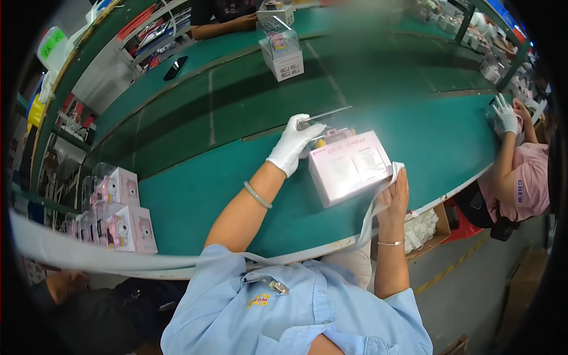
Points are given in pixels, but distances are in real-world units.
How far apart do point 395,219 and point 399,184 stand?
6.9 centimetres

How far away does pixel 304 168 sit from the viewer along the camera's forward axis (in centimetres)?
42.6

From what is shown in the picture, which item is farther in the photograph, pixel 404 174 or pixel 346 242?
pixel 346 242

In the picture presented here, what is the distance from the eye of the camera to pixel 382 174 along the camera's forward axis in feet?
1.007

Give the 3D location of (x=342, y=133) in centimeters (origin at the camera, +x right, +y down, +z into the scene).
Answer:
(12.2, -8.4, 37.1)

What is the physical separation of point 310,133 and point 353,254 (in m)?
0.441

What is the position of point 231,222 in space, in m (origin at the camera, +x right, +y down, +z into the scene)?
(-0.099, 0.091, 0.314)

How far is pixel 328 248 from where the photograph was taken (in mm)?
367

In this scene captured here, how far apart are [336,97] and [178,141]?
1.728 ft

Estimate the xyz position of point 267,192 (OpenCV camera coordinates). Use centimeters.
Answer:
(-3.2, 3.7, 32.4)

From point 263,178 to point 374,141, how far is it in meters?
0.228

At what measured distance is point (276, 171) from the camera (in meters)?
0.322

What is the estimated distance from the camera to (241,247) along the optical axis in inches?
12.74

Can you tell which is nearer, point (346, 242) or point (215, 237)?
point (215, 237)

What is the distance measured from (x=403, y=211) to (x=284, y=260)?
10.77 inches

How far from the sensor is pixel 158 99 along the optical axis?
1.981ft

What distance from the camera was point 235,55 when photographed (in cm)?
65.2

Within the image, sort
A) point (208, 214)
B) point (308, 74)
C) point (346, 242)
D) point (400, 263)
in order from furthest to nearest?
point (308, 74) → point (208, 214) → point (346, 242) → point (400, 263)

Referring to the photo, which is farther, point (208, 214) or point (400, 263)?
point (208, 214)

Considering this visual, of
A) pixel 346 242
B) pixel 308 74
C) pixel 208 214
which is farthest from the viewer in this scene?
pixel 308 74

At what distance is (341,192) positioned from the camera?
308 mm

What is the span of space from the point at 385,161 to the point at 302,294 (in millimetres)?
279

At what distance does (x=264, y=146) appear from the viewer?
0.471 metres
